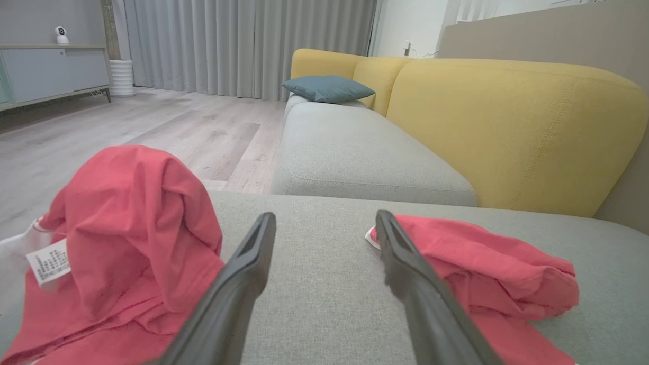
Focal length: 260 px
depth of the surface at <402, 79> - 1.5 m
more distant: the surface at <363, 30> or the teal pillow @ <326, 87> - The surface at <363, 30>
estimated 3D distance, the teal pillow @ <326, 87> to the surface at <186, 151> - 0.9 m
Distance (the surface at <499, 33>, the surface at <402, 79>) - 0.5 m
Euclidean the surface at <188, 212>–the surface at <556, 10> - 1.3 m
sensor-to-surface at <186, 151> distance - 1.6 m
